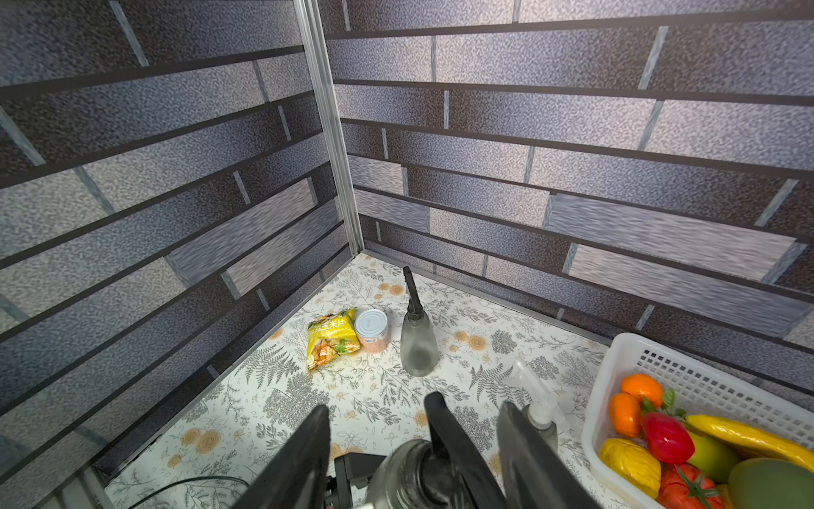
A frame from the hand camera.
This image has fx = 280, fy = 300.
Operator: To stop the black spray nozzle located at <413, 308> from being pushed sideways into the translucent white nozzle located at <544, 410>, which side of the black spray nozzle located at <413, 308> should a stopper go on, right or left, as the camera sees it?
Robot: right
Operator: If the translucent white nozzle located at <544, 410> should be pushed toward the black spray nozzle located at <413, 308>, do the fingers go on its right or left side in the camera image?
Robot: right
